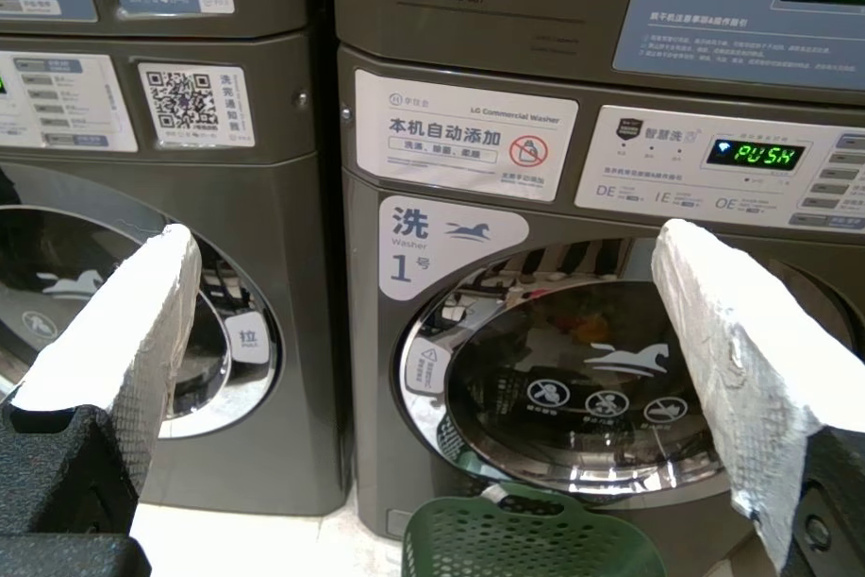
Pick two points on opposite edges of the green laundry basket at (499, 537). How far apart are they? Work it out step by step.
Real size ~ 36.7 cm
Opposite edges: (403, 537), (649, 537)
Size in the image = 649 - 403 = 246 px
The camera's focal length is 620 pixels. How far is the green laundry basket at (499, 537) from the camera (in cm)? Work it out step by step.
Depth = focal length * real size / size in the image = 620 * 36.7 / 246 = 92.5 cm
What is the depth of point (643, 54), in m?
0.464
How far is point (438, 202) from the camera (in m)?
0.606
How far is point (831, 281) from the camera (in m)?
0.603
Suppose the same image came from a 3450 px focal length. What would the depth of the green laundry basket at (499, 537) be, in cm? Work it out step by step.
Depth = focal length * real size / size in the image = 3450 * 36.7 / 246 = 514.7 cm
